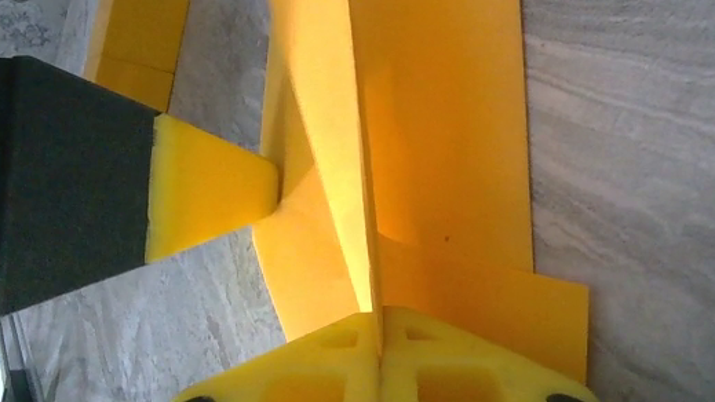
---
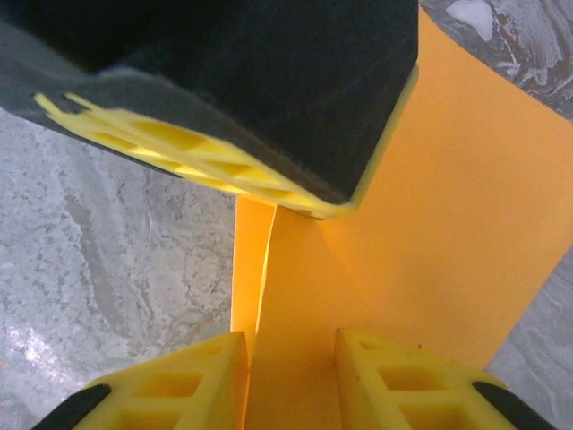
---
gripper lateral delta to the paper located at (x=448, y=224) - right: 52 mm
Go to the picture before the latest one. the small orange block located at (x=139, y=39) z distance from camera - 234 mm
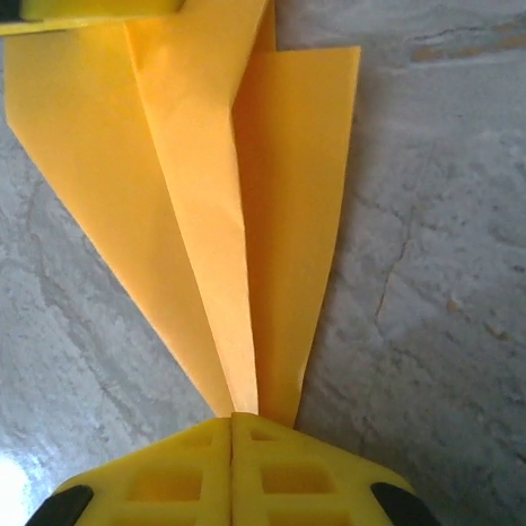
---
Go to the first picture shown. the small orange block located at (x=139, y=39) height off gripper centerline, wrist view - up: 10 mm
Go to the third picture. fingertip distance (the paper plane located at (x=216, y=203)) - 49 mm
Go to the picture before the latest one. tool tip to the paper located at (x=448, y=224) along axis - 33 mm
